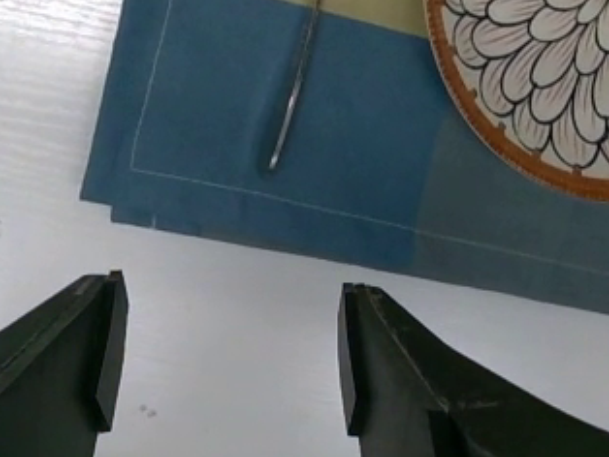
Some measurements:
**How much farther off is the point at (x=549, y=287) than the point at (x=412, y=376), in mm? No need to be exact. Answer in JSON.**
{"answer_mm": 303}

